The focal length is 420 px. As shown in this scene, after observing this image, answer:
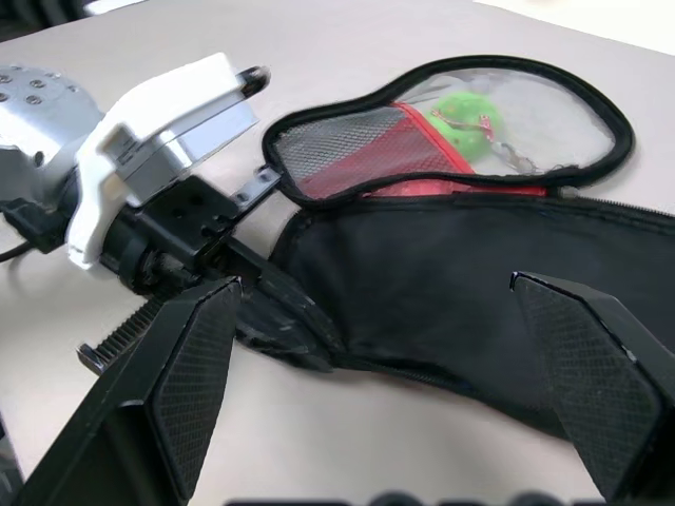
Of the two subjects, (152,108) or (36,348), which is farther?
(36,348)

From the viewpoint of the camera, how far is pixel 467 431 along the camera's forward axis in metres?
0.19

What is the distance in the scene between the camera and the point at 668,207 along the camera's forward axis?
0.28 meters

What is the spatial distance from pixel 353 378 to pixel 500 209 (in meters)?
0.15

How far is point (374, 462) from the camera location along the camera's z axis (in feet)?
0.59

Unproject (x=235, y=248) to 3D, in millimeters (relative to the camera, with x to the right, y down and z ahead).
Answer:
(-45, -2, 195)

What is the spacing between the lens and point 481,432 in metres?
0.19

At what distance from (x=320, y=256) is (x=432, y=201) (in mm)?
85

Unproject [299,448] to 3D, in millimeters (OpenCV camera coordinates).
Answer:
(-15, 87, 185)

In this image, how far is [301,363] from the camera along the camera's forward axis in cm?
19.6

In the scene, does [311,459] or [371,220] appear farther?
[371,220]

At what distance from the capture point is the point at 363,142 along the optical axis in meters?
0.32

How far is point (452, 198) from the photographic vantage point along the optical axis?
0.895 feet

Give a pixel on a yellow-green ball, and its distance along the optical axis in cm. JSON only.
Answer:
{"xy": [463, 118], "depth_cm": 34.7}

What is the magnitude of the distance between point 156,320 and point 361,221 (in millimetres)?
202

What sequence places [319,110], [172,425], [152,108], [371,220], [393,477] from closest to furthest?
[172,425] < [152,108] < [393,477] < [371,220] < [319,110]

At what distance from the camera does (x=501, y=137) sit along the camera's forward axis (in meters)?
0.33

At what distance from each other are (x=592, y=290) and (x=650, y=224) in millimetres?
235
